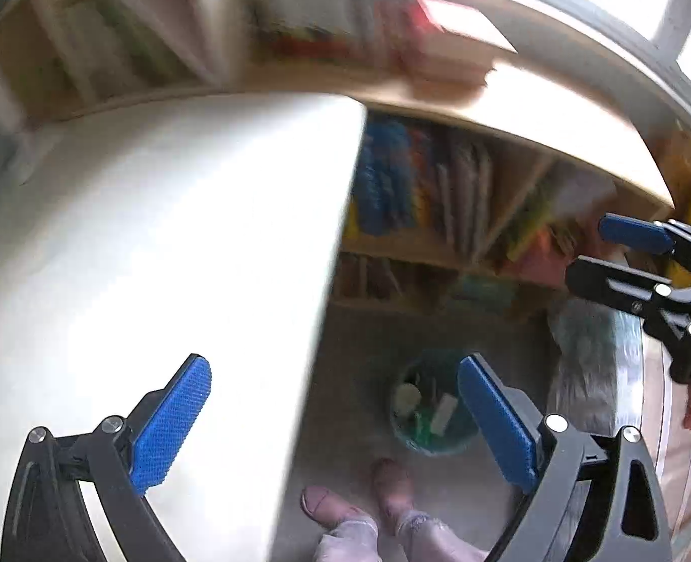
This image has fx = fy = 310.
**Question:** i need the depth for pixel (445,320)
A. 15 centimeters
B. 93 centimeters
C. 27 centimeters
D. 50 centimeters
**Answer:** B. 93 centimeters

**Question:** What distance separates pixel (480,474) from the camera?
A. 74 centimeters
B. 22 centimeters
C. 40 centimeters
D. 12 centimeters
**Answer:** A. 74 centimeters

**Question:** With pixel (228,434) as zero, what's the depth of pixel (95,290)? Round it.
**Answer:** 3 centimeters

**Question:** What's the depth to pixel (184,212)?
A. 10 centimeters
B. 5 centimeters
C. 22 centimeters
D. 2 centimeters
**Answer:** C. 22 centimeters

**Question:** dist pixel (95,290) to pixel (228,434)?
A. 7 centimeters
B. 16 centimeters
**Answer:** B. 16 centimeters

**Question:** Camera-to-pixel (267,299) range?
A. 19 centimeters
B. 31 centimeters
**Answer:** A. 19 centimeters

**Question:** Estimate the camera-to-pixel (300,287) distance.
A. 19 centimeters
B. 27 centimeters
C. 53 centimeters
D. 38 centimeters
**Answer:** A. 19 centimeters

